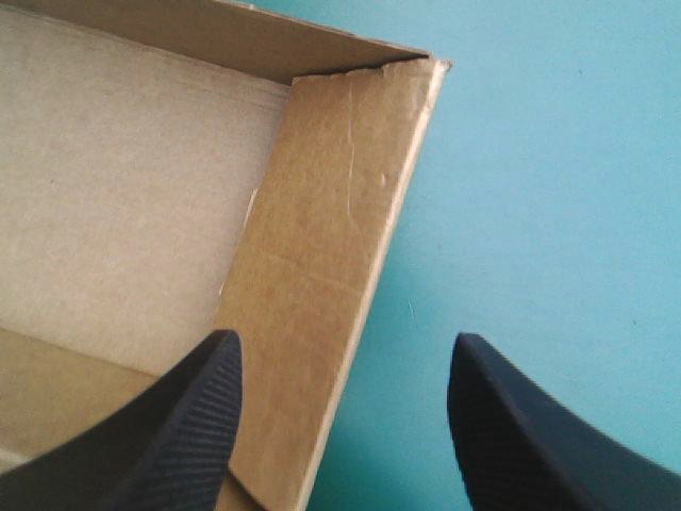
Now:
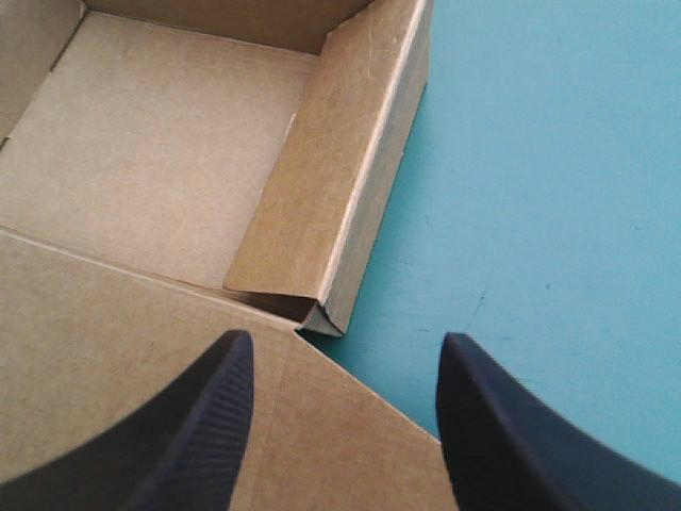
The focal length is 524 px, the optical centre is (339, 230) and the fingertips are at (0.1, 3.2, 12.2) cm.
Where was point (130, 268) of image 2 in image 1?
[71, 353]
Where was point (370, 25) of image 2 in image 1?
[350, 114]
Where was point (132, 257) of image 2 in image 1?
[72, 339]
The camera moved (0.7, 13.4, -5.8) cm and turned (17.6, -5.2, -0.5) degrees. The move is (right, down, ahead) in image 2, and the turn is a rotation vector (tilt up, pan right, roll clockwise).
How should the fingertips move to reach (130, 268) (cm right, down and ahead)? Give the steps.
In image 1: (71, 353)
Lens distortion: small
With the camera's turn undone = (71, 353) rotated by (-17.6, 5.2, 0.5) degrees = (97, 530)
Disparity in y = 530 - 268 = 262 px
Pixels from centre = 530 - 230 = 300 px
Depth = (focal length * move down - pixels from centre * move ahead) / disparity = (524 * 13.4 - 300 * (-5.8)) / 262 = (7021.6 - (-1740)) / 262 = 8761.6 / 262 = 33.4 cm
Right of the camera = (x - centre x) * depth / focal length = (130 - 339) * 33.4 / 524 = -13.3 cm
Down from the camera = (y - centre y) * depth / focal length = (268 - 230) * 33.4 / 524 = 2.4 cm
Offset = (right, down, depth) - fingertips = (-13.3, 2.4, 33.4) - (0.1, 3.2, 12.2) = (-13.4, -0.8, 21.2) cm
Would closing now pinch that exact spot? no
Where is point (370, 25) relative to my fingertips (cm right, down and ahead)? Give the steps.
In image 1: (350, 114)
Lens distortion: small
With the camera's turn undone = (350, 114) rotated by (-17.6, 5.2, 0.5) degrees = (398, 277)
Disparity in y = 277 - 25 = 252 px
Pixels from centre = 277 - 230 = 47 px
Depth = (focal length * move down - pixels from centre * move ahead) / disparity = (524 * 13.4 - 47 * (-5.8)) / 252 = (7021.6 - (-272.6)) / 252 = 7294.2 / 252 = 28.9 cm
Right of the camera = (x - centre x) * depth / focal length = (370 - 339) * 28.9 / 524 = 1.7 cm
Down from the camera = (y - centre y) * depth / focal length = (25 - 230) * 28.9 / 524 = -11.3 cm
Offset = (right, down, depth) - fingertips = (1.7, -11.3, 28.9) - (0.1, 3.2, 12.2) = (1.6, -14.5, 16.7) cm
Would closing now pinch that exact spot? no
